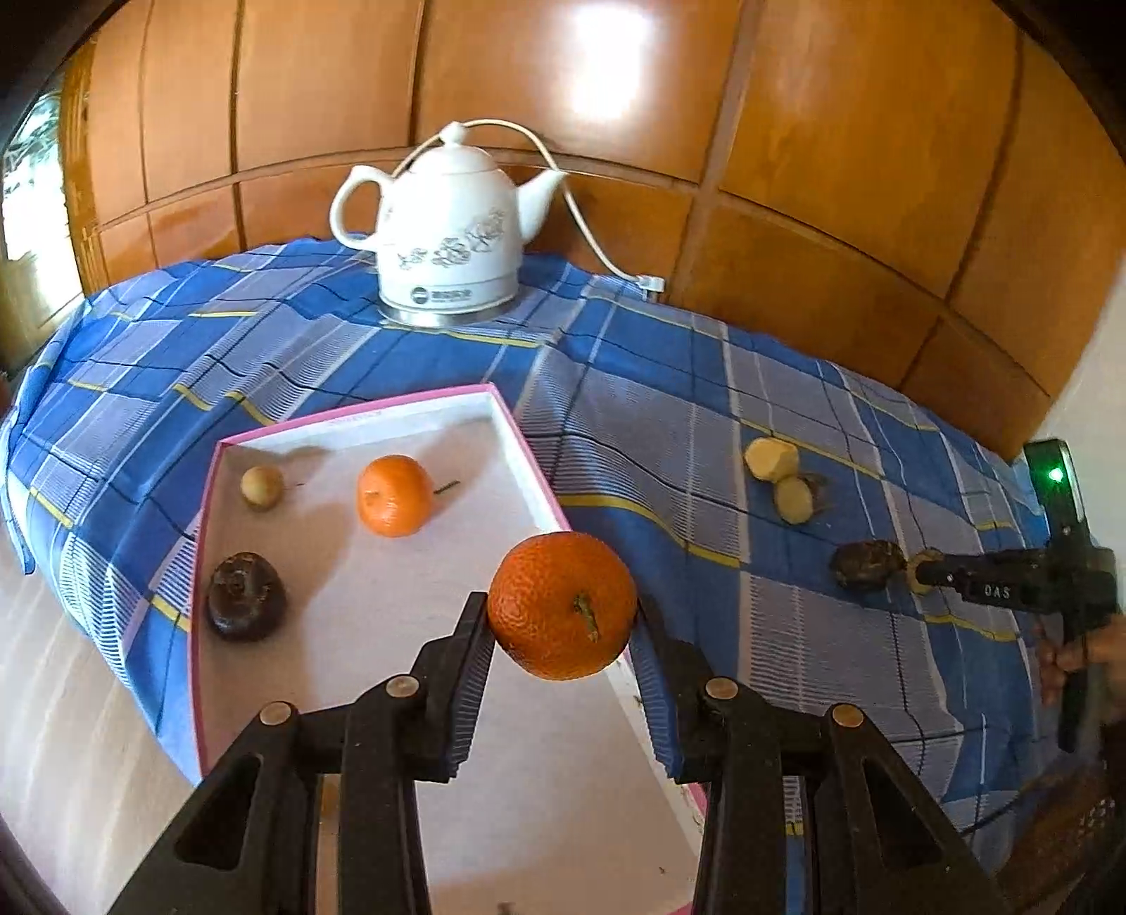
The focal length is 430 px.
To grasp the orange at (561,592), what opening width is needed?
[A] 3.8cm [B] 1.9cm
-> A
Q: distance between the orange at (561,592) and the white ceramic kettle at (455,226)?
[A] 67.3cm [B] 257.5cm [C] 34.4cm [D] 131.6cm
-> C
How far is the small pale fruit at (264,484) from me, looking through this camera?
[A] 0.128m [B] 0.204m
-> B
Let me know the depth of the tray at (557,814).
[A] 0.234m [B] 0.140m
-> B
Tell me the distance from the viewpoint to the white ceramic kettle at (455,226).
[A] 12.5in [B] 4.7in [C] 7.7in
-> A
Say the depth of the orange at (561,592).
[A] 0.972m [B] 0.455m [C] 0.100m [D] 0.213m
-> C
